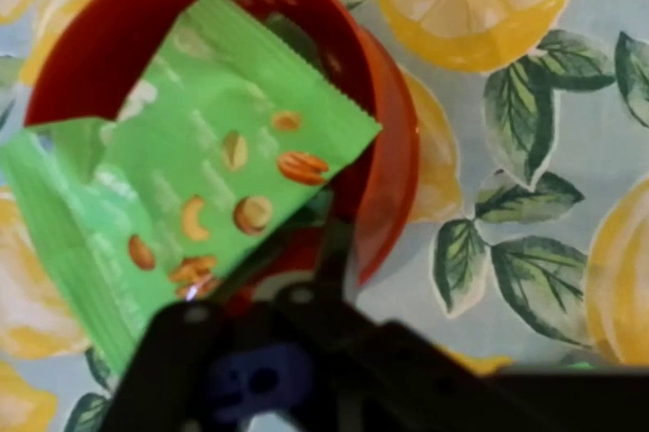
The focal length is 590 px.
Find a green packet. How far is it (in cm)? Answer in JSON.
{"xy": [155, 191], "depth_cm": 16.8}
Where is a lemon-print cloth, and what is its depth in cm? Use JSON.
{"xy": [648, 29], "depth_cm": 22.1}
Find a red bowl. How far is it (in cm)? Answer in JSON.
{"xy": [104, 47], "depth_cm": 20.1}
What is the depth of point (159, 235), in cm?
16.4
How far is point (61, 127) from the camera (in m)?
0.18
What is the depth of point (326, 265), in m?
0.13
